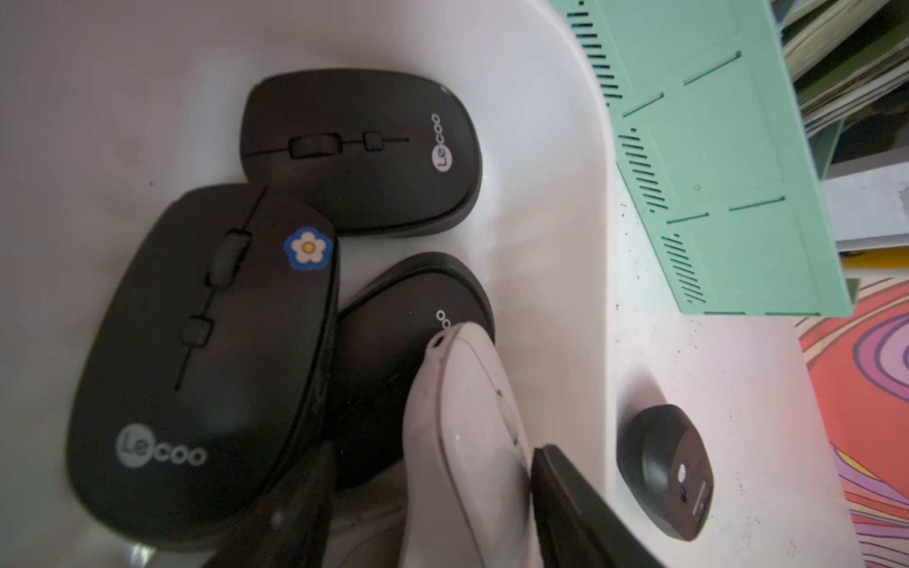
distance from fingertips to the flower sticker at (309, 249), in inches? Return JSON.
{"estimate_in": 2.8}
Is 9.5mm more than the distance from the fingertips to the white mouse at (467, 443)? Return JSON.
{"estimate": false}
